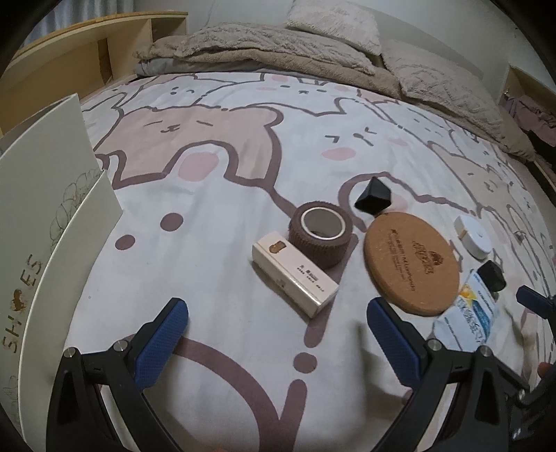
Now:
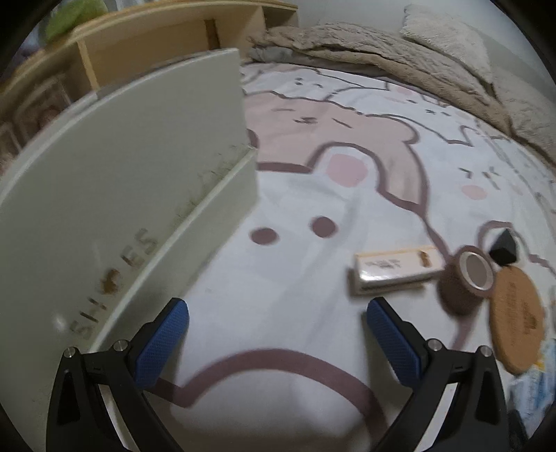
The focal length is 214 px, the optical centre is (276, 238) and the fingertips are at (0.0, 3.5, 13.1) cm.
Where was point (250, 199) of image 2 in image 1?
[113, 214]
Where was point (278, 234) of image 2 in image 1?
[134, 237]
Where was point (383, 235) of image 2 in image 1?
[223, 215]
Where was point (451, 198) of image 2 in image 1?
[308, 164]
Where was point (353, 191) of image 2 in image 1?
[201, 183]
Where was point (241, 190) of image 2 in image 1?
[99, 208]
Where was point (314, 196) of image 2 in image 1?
[166, 197]
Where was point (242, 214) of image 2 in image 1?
[109, 228]
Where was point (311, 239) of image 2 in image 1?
[161, 235]
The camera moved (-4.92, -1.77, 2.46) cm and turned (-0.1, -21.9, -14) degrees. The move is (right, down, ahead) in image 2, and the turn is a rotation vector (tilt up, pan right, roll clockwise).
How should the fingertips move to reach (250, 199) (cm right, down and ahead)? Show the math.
Same point in image 1: (113, 214)
Lens distortion: too large to triangulate
Estimated depth ≈ 15.7 cm
Right of the camera = (x - centre x) · depth / focal length = (250 - 276) · 15.7 / 214 = -1.9 cm
Down from the camera = (y - centre y) · depth / focal length = (199 - 238) · 15.7 / 214 = -2.9 cm
Offset = (right, down, depth) - fingertips = (-1.9, -2.9, 15.7) - (0.0, 3.5, 13.1) = (-1.9, -6.4, 2.6) cm
Is that point where the fingertips would close? no
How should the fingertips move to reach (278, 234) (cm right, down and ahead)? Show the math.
Same point in image 1: (134, 237)
Lens distortion: too large to triangulate
Estimated depth ≈ 15.2 cm
Right of the camera = (x - centre x) · depth / focal length = (278 - 276) · 15.2 / 214 = 0.1 cm
Down from the camera = (y - centre y) · depth / focal length = (234 - 238) · 15.2 / 214 = -0.3 cm
Offset = (right, down, depth) - fingertips = (0.1, -0.3, 15.2) - (0.0, 3.5, 13.1) = (0.1, -3.8, 2.1) cm
Is that point where the fingertips would close? no
